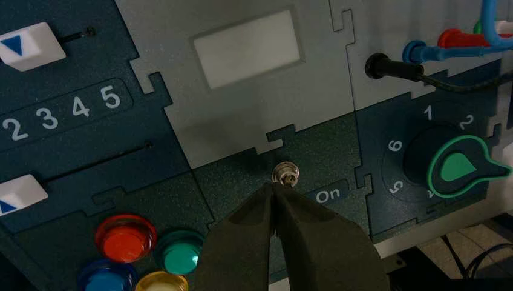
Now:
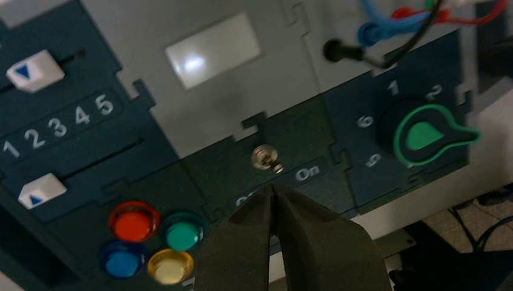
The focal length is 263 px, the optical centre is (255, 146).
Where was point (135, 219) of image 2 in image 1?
[128, 235]
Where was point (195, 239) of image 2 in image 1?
[195, 260]
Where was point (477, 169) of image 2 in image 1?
hidden
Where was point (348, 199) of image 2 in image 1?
[364, 226]
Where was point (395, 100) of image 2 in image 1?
[428, 126]
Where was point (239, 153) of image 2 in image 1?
[258, 169]
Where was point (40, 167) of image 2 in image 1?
[17, 166]
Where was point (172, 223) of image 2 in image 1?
[171, 242]
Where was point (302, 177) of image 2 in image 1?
[322, 199]
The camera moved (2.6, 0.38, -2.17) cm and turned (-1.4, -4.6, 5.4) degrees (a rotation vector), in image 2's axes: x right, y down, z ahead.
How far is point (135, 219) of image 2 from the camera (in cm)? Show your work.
In image 1: (128, 235)
Lens distortion: small
With the camera's turn undone = (128, 235) rotated by (1.4, 4.6, -5.4) degrees = (162, 235)
Disparity in x = 162 - 135 = 27 px
Pixels from centre = 162 - 255 = -93 px
Depth = (focal length * move right - pixels from centre * move ahead) / disparity = (263 * 2.6 - (-93) * (-2.17)) / 27 = (683.8 - 201.81) / 27 = 481.99 / 27 = 17.9 cm
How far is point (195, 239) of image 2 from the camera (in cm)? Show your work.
In image 1: (195, 260)
Lens distortion: small
With the camera's turn undone = (195, 260) rotated by (1.4, 4.6, -5.4) degrees = (228, 255)
Disparity in x = 228 - 195 = 33 px
Pixels from centre = 228 - 255 = -27 px
Depth = (focal length * move right - pixels from centre * move ahead) / disparity = (263 * 2.6 - (-27) * (-2.17)) / 33 = (683.8 - 58.59) / 33 = 625.21 / 33 = 18.9 cm
